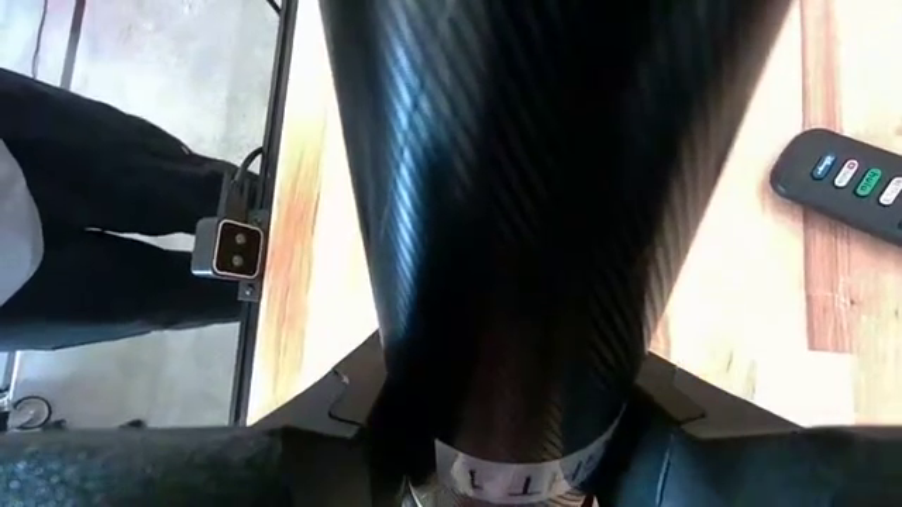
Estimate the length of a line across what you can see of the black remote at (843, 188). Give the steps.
Actual size ~ 4.2 cm
Edge pixels: (832, 218), (863, 142)
Size in the image = sqrt((863 - 832)**2 + (218 - 142)**2) = 82 px
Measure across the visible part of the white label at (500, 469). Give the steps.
Actual size ~ 2.6 cm
Edge pixels: (439, 478), (603, 455)
Size in the image = sqrt((603 - 439)**2 + (478 - 455)**2) = 166 px
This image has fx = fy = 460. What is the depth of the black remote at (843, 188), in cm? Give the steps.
Depth = focal length * actual size / size in the image = 460 * 4.2 / 82 = 23.6 cm
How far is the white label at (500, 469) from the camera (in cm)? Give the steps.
Depth = focal length * actual size / size in the image = 460 * 2.6 / 166 = 7.2 cm
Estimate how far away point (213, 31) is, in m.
1.58
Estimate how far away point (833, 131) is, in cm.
25.9
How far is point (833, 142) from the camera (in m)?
0.24
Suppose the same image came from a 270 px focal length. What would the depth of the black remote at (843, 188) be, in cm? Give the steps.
Depth = focal length * actual size / size in the image = 270 * 4.2 / 82 = 13.8 cm
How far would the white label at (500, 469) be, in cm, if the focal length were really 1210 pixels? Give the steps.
Depth = focal length * actual size / size in the image = 1210 * 2.6 / 166 = 19.0 cm
